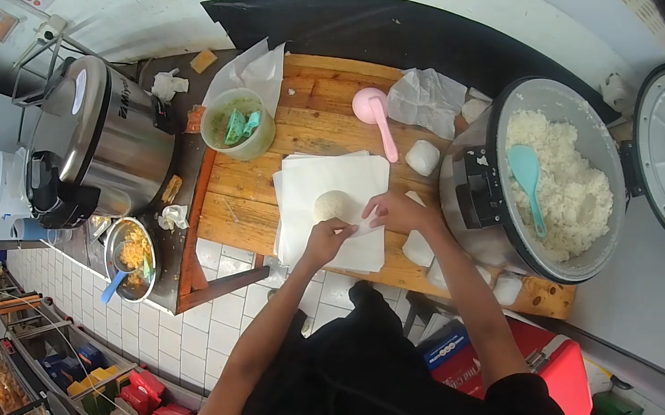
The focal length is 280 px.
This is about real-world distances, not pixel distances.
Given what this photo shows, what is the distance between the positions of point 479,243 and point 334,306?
969mm

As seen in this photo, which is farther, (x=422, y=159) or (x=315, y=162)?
(x=315, y=162)

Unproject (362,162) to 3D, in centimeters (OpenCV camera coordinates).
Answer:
(7.7, -11.6, 69.4)

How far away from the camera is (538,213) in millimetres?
448

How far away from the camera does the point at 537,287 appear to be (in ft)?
2.006

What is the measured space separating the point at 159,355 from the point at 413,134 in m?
2.110

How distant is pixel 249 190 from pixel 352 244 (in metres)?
0.315

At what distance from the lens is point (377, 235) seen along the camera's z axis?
776 mm

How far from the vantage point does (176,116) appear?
26.86 inches

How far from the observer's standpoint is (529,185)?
0.461m

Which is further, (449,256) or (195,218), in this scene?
(195,218)

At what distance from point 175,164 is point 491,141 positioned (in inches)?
28.67

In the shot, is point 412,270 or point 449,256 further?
point 412,270

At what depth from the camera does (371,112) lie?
660 mm

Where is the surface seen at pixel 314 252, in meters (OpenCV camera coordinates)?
(-0.033, 0.084, 0.508)

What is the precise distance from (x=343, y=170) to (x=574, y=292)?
842mm

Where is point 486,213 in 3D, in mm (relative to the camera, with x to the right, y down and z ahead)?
(221, 3, 352)

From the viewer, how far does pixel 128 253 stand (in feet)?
2.065

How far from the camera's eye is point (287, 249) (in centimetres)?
68.4

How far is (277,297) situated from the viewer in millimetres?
427

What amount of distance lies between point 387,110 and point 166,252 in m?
0.700
